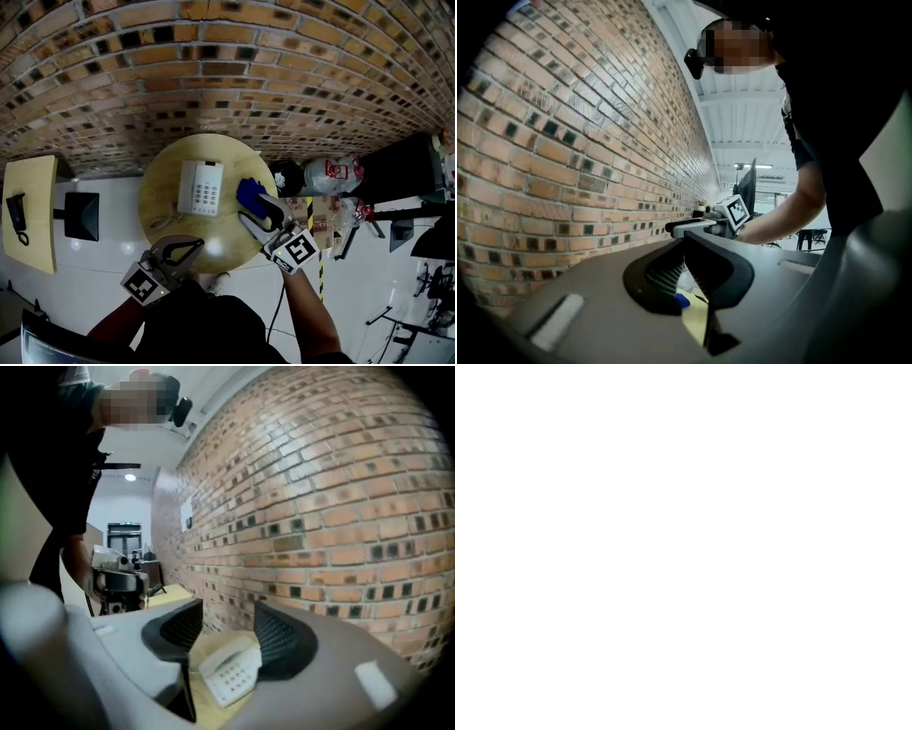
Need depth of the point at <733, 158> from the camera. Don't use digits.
three thousand seven hundred ninety-nine millimetres

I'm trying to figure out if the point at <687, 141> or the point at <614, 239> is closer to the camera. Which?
the point at <614, 239>

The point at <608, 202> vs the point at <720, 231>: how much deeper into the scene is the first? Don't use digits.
one hundred ninety-one millimetres

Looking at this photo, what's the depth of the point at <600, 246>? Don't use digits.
three hundred sixty-two millimetres

